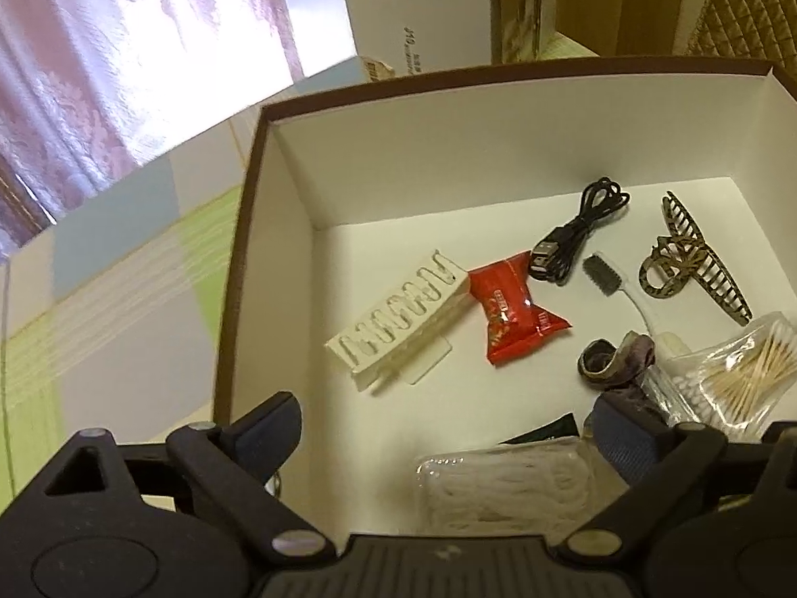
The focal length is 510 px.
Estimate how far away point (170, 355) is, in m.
0.31
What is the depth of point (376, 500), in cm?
25.4
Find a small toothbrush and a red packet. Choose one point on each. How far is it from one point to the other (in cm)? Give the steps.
Small toothbrush: at (601, 271), depth ≈ 31.5 cm
Red packet: at (518, 326), depth ≈ 28.2 cm
Gap across the image ≈ 6.6 cm
Depth gap = 31.5 - 28.2 = 3.3 cm
Total distance = √(gap across the image² + depth gap²) = √(6.6² + 3.3²) = 7.4 cm
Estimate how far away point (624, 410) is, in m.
0.12
